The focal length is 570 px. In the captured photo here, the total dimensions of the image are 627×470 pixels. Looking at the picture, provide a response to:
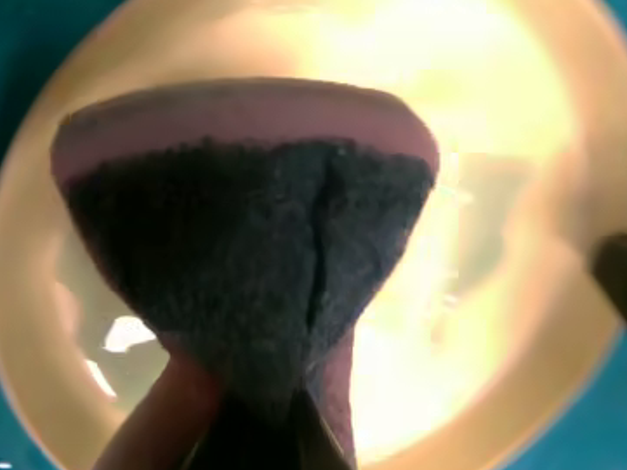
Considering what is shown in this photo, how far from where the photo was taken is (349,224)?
0.088m

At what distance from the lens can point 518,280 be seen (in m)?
0.191

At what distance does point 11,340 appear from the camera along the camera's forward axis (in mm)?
144

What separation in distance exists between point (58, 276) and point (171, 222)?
0.250ft

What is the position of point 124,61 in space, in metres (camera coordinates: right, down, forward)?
(-0.045, -0.041, 0.128)

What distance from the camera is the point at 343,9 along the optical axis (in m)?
0.138

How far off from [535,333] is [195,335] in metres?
0.152

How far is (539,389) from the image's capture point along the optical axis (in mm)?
209

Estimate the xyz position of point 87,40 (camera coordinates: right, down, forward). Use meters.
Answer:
(-0.052, -0.045, 0.124)

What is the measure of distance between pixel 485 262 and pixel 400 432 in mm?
69

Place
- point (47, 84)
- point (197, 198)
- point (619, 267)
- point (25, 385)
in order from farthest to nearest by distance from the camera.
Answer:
point (619, 267) → point (25, 385) → point (47, 84) → point (197, 198)

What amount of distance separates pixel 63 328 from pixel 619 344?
19.8 centimetres

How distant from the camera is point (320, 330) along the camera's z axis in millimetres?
85

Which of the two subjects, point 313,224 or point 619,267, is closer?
point 313,224

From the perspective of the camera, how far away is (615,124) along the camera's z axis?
0.178m

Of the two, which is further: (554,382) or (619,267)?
(554,382)

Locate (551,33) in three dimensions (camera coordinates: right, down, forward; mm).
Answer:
(65, -55, 157)

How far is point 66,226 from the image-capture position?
138 millimetres

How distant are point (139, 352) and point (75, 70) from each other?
7.9 centimetres

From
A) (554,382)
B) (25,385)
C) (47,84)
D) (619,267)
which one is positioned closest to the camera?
(47,84)

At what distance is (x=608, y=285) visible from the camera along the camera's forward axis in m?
0.182

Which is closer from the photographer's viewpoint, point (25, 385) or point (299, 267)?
point (299, 267)

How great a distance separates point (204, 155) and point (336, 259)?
2.5 cm
